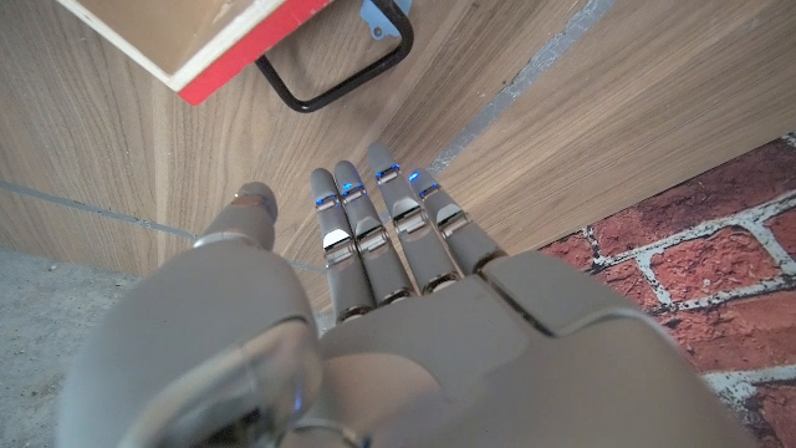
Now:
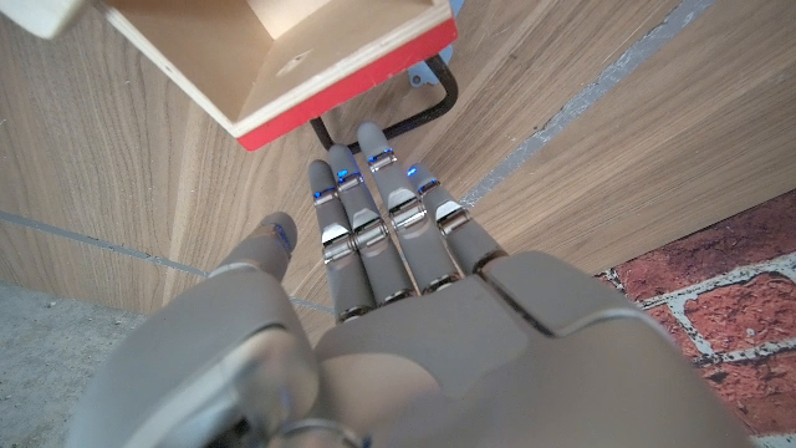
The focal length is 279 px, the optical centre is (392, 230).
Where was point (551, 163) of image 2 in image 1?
[522, 120]
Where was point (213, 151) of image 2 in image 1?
[182, 112]
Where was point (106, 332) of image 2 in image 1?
[108, 293]
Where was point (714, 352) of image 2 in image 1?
[672, 302]
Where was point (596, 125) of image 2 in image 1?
[565, 78]
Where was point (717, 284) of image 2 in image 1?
[682, 238]
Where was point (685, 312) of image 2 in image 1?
[651, 266]
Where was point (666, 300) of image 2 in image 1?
[634, 255]
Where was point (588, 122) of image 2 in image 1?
[558, 75]
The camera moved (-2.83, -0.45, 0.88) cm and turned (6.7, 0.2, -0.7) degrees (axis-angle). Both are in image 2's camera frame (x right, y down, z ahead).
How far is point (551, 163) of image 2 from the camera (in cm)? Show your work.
In image 1: (522, 120)
Lens distortion: small, but non-square pixels can throw off triangulation
Depth by eye ≈ 26.9 cm
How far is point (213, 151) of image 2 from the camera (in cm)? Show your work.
In image 1: (182, 112)
Lens distortion: small, but non-square pixels can throw off triangulation
Depth by eye ≈ 27.0 cm
